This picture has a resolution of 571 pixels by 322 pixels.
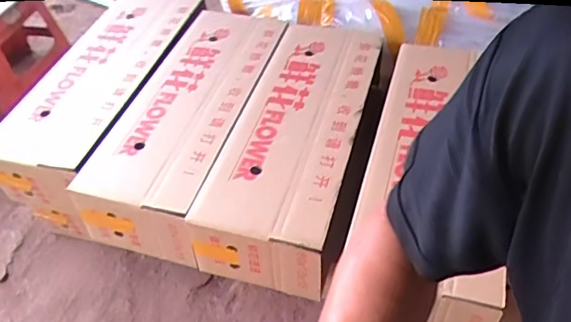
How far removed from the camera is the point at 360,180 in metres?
0.877

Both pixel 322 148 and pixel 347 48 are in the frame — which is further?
pixel 347 48

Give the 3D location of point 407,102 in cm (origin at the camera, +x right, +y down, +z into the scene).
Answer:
(24.8, -11.9, 102.5)

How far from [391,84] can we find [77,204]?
68.6 cm

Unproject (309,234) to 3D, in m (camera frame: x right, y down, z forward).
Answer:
(0.037, 0.112, 0.769)

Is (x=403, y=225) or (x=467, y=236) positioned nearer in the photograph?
(x=467, y=236)

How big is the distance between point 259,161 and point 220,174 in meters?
0.072

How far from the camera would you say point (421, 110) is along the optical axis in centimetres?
100.3

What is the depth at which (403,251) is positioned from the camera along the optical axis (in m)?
0.403

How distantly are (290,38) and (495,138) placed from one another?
1.078 m

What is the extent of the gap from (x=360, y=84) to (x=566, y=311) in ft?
2.854

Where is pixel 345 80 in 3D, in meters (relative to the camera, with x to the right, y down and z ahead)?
(0.131, -0.176, 1.101)

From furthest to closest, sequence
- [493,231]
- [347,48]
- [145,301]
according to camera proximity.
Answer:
[347,48] > [145,301] > [493,231]

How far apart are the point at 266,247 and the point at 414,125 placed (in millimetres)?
401

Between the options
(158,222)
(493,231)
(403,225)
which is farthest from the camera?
(158,222)

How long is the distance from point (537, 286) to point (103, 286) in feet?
3.280

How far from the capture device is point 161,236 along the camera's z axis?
878 millimetres

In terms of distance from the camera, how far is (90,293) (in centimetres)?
109.3

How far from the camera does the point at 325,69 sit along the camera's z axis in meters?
1.155

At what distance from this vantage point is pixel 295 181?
86.1 centimetres

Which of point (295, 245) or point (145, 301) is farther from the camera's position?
point (145, 301)

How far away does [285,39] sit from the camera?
1321mm

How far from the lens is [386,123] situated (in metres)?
0.994
